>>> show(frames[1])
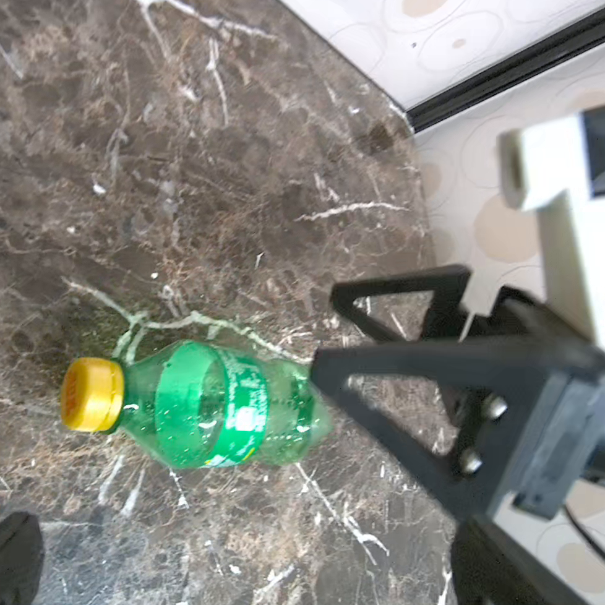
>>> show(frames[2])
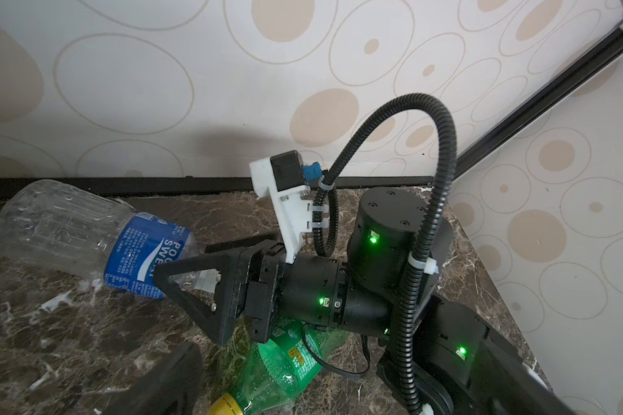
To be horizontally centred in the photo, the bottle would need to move right.
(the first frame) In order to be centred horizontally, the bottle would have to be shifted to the right.
